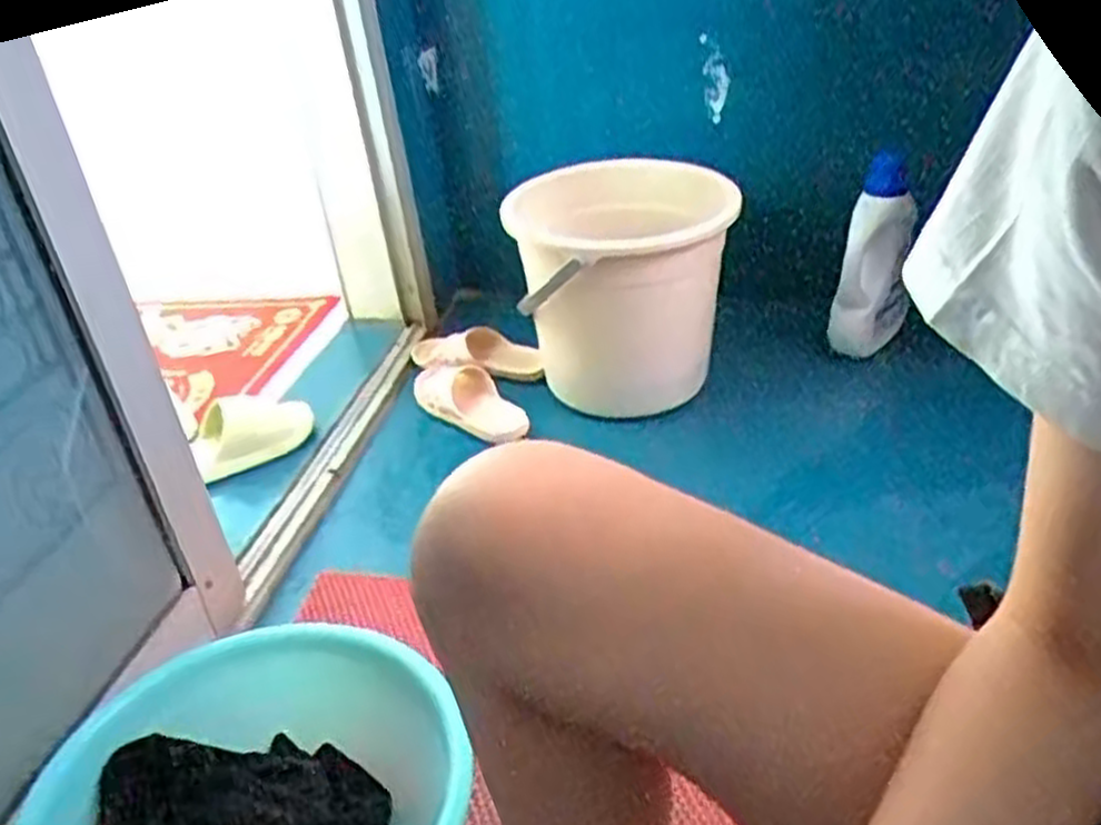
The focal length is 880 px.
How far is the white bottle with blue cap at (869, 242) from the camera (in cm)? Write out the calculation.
Edge pixels: (900, 155), (855, 358)
Real span ≈ 31.4 cm
Span in the image = √((900 − 855)² + (358 − 155)²) = 208 px
Distance from the camera = focal length × real span / span in the image = 880 × 31.4 / 208 = 132.8 cm
